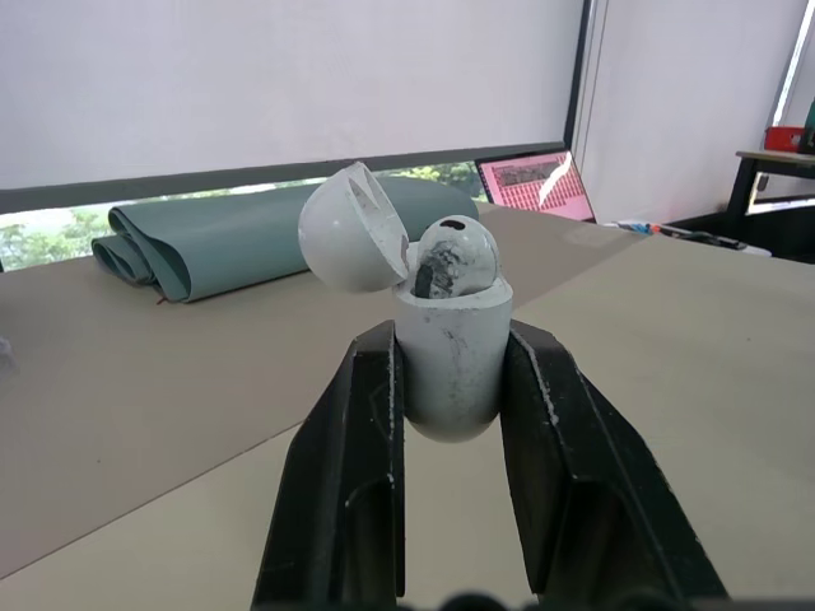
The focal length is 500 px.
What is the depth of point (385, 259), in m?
0.078
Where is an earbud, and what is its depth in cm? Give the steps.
Position in the image: (456, 260)
Edge pixels: (418, 257), (498, 257)
Size in the image = 498 - 418 = 80 px
Physical size ≈ 1.3 cm
Depth = focal length × physical size / size in the image = 500 × 1.3 / 80 = 8.1 cm
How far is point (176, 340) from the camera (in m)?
0.340
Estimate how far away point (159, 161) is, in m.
0.706
